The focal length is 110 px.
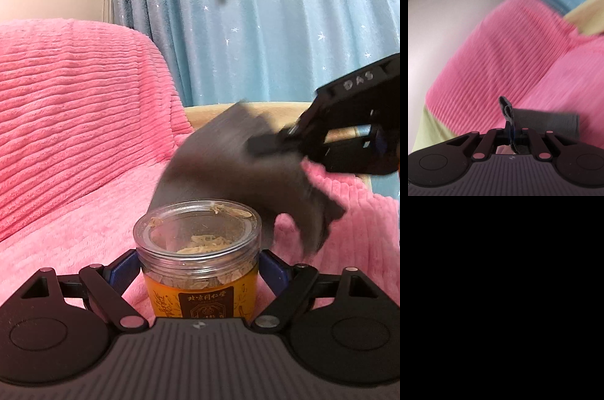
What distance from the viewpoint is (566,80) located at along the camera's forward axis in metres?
0.297

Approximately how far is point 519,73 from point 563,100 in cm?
24.3

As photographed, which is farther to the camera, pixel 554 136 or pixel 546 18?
pixel 546 18

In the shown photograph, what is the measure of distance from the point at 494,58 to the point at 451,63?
0.213 meters

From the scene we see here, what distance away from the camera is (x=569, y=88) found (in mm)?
266

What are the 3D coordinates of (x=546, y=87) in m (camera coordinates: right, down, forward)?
(0.147, -0.039, 0.388)

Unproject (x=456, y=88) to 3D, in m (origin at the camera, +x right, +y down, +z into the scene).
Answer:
(-0.226, -0.042, 0.471)

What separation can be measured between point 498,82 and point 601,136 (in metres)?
0.413

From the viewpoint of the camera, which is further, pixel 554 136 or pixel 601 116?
pixel 601 116

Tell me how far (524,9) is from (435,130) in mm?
806

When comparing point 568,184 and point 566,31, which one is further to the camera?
point 566,31

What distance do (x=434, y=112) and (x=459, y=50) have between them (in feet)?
1.103

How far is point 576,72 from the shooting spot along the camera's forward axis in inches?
10.83

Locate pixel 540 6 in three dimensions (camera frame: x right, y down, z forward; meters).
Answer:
(0.150, -0.411, 0.353)

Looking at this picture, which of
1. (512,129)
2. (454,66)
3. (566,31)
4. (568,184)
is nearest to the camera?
(568,184)

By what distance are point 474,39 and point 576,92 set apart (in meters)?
0.453

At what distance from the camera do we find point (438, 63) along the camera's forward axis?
0.632 m

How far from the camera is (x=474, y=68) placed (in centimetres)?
45.4

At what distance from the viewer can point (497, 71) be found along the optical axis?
0.455 m

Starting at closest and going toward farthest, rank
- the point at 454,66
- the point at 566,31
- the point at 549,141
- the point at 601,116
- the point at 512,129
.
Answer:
the point at 549,141, the point at 512,129, the point at 601,116, the point at 566,31, the point at 454,66

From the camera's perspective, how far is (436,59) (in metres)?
0.625

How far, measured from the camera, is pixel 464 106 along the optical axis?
0.490m

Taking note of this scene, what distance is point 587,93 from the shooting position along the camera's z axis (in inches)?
7.69
